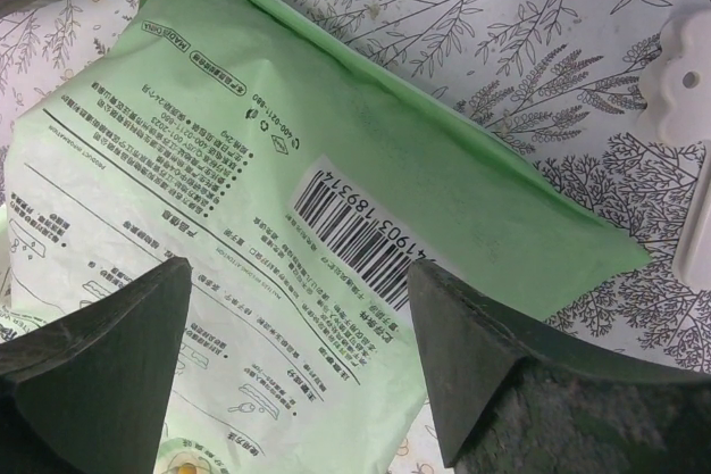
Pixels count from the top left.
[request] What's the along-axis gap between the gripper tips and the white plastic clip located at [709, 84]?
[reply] Approximately 0.054 meters
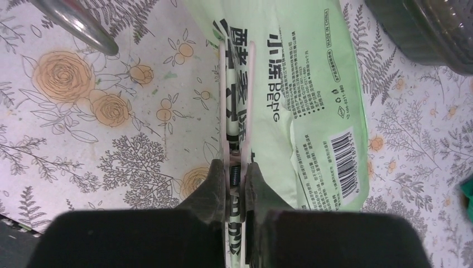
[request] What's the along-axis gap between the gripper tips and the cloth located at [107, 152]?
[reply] Approximately 0.039 meters
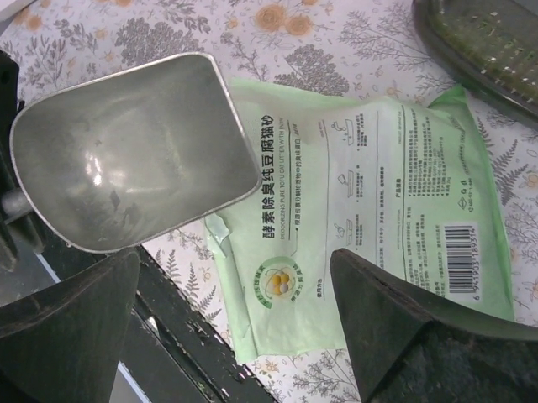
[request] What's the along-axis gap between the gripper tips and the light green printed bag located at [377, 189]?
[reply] Approximately 0.145 meters
